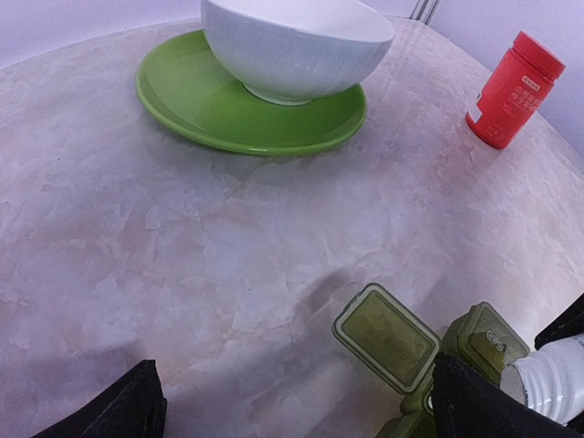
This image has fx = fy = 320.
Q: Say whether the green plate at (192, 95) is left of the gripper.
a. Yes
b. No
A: a. Yes
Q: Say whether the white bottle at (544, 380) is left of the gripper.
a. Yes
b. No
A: b. No
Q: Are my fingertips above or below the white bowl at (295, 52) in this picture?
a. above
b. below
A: b. below
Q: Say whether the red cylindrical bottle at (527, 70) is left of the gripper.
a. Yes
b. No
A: b. No
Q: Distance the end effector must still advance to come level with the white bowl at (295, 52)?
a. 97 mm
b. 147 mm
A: a. 97 mm
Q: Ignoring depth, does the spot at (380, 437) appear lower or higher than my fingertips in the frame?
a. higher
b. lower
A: b. lower
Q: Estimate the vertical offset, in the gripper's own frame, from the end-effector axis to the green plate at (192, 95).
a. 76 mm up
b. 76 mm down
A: a. 76 mm up
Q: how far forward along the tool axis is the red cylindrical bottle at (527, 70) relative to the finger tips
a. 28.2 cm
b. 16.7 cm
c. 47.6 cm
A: b. 16.7 cm
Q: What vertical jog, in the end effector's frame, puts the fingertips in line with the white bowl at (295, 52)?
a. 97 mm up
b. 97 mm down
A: a. 97 mm up
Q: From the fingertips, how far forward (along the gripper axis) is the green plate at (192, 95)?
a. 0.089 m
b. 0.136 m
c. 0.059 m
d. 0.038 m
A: b. 0.136 m
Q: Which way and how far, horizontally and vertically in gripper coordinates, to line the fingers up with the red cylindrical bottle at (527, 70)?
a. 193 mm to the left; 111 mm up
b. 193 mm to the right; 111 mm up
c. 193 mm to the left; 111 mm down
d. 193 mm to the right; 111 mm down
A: b. 193 mm to the right; 111 mm up
